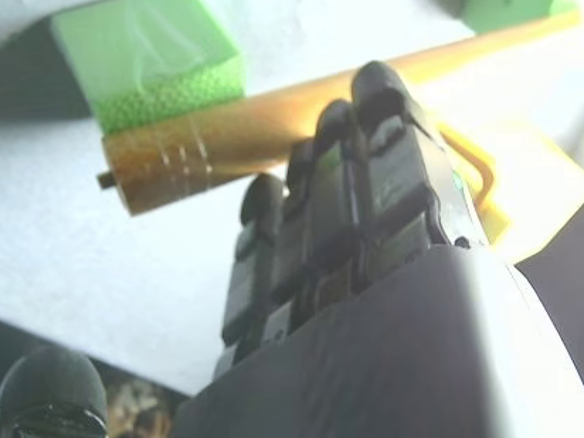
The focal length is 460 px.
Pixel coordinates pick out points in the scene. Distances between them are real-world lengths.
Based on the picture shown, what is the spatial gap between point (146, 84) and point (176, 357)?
0.38 m

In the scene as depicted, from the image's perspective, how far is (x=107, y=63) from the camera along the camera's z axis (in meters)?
0.17

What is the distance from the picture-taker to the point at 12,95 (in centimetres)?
21.6

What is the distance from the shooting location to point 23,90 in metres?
0.22

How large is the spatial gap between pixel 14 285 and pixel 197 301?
0.16 metres

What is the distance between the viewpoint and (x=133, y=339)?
0.41m

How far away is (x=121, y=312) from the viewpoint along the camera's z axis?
1.226ft

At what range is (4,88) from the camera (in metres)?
0.21

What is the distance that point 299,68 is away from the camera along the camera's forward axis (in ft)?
0.98

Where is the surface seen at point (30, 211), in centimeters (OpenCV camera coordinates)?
(-14.9, -0.4, 26.3)

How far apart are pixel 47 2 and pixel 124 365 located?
0.34 metres

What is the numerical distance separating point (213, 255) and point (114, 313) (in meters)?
0.09

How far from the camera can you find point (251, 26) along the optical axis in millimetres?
261

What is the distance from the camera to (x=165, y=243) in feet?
1.13

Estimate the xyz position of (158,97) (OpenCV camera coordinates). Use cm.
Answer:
(-4.6, -4.2, 16.3)

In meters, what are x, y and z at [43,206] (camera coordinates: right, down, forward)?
(-0.143, -0.007, 0.266)

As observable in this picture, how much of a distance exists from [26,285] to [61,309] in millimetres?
42
